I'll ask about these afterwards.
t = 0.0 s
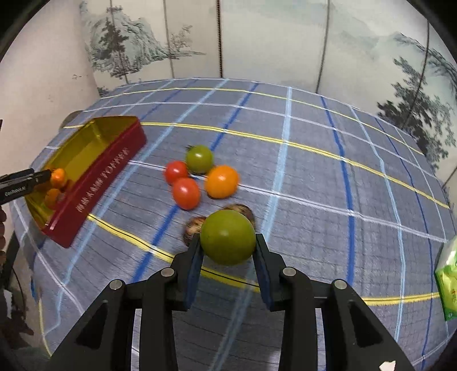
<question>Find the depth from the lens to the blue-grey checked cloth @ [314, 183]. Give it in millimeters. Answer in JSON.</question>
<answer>{"answer_mm": 214}</answer>
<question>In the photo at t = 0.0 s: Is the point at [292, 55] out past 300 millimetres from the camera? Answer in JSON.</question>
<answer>{"answer": true}</answer>
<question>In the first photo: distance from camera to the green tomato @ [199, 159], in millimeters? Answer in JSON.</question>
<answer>{"answer_mm": 206}</answer>
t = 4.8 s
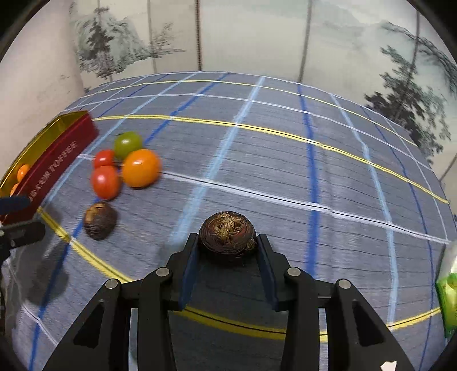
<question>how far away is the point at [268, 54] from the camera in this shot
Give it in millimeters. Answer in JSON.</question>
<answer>{"answer_mm": 591}</answer>
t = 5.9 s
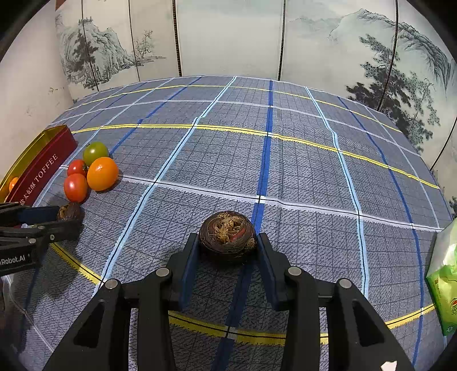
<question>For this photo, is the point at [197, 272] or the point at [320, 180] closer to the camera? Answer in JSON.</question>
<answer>{"answer": "point at [197, 272]"}</answer>
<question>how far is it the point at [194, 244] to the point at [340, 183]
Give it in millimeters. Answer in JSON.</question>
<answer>{"answer_mm": 162}</answer>
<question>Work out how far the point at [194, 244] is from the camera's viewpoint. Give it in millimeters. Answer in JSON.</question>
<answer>{"answer_mm": 103}</answer>
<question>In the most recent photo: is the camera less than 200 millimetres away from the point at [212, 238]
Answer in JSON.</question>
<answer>{"answer": true}</answer>
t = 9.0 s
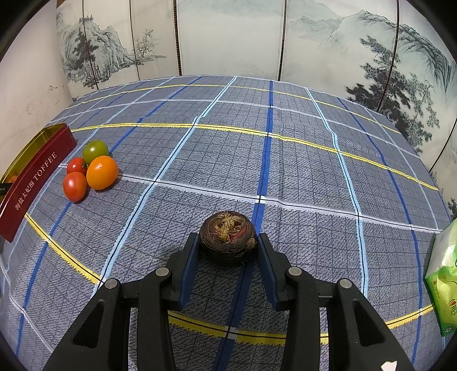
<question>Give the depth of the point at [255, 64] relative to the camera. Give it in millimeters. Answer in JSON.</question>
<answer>{"answer_mm": 639}</answer>
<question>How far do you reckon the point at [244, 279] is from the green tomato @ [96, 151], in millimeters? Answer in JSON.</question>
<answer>{"answer_mm": 209}</answer>
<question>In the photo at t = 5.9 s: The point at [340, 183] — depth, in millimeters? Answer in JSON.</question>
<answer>{"answer_mm": 163}</answer>
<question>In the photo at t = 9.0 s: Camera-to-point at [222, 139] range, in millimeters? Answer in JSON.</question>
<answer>{"answer_mm": 211}</answer>
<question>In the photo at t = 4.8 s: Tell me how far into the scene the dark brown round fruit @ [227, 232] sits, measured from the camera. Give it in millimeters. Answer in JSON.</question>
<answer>{"answer_mm": 101}</answer>
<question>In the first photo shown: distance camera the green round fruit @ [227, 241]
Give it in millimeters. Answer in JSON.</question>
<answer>{"answer_mm": 98}</answer>
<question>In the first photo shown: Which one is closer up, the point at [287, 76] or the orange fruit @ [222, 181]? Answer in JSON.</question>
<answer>{"answer": "orange fruit @ [222, 181]"}</answer>
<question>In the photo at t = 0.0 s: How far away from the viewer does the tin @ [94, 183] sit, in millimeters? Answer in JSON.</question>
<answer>{"answer_mm": 192}</answer>
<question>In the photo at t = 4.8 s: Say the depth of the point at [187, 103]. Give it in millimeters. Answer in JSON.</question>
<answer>{"answer_mm": 284}</answer>
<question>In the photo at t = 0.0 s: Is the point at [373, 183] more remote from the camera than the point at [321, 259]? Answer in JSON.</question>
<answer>{"answer": true}</answer>
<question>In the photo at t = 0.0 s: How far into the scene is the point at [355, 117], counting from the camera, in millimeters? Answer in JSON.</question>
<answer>{"answer_mm": 358}</answer>
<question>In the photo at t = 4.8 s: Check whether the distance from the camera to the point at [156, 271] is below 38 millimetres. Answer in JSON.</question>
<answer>{"answer": false}</answer>
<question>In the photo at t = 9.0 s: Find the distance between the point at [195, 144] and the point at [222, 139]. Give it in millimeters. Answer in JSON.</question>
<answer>{"answer_mm": 35}</answer>
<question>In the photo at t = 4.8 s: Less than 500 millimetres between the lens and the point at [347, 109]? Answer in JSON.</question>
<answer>{"answer": true}</answer>
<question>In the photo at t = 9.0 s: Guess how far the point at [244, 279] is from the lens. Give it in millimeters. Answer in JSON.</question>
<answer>{"answer_mm": 109}</answer>
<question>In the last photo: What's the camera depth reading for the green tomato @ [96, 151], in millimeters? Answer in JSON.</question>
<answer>{"answer_mm": 165}</answer>
